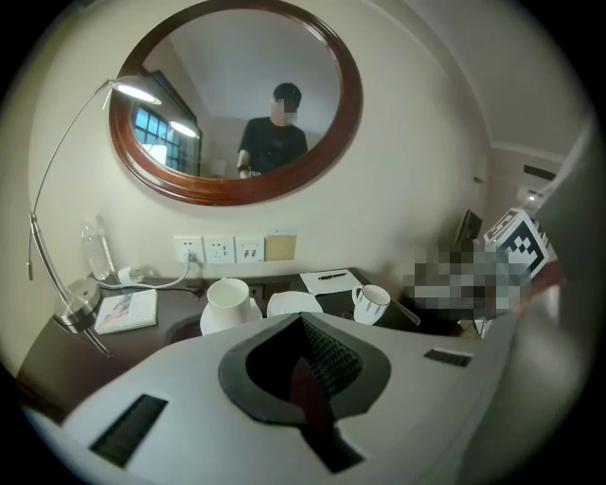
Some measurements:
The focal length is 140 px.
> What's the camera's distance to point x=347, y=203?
Maybe 49.7 cm.
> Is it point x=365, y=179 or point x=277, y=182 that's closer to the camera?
Point x=277, y=182 sits closer.
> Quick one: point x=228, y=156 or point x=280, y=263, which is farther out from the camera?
Point x=280, y=263.
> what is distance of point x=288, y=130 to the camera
The camera is 33.9 cm from point x=288, y=130.
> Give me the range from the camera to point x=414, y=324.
About 32.6 cm.
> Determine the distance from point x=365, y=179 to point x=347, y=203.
approx 11.8 cm
